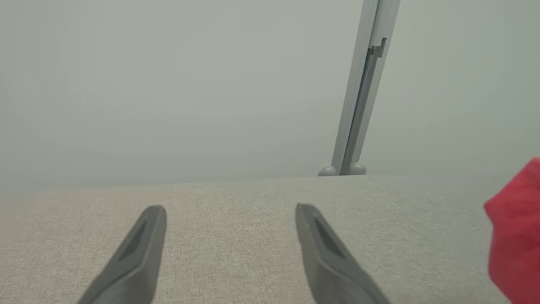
> Please report the distance between the lens and the spot at (x=323, y=160).
[A] 201 cm [B] 121 cm [C] 73 cm
C
> I need to know which is nearer the camera, the spot at (x=395, y=47) or the spot at (x=32, y=39).
[A] the spot at (x=32, y=39) [B] the spot at (x=395, y=47)
A
> The spot at (x=14, y=89) vs the spot at (x=525, y=112): is the first one nearer the camera?
[A] Yes [B] No
A
> At what distance from the camera does the spot at (x=365, y=297) appear?
[A] 7 cm [B] 15 cm
A
> How much distance separates the camera from the spot at (x=446, y=204)?
[A] 20 cm [B] 119 cm [C] 36 cm [D] 66 cm
C
> how far the spot at (x=365, y=297) from the spot at (x=525, y=112)
[A] 95 cm [B] 42 cm [C] 63 cm
A
> how far is the spot at (x=323, y=160) from the spot at (x=32, y=39) in real life
[A] 58 cm [B] 214 cm [C] 111 cm
A
